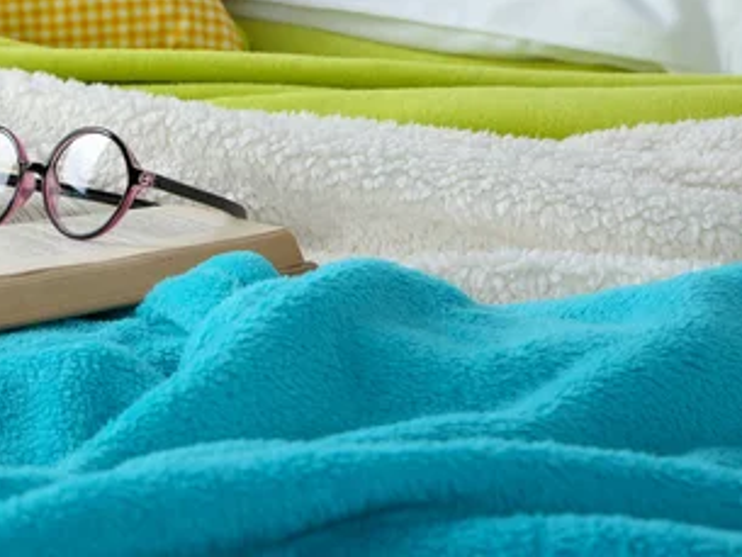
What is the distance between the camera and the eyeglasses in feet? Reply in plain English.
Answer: The distance from the camera to the eyeglasses is 4.2 ft.
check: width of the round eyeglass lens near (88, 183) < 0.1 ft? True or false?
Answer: False
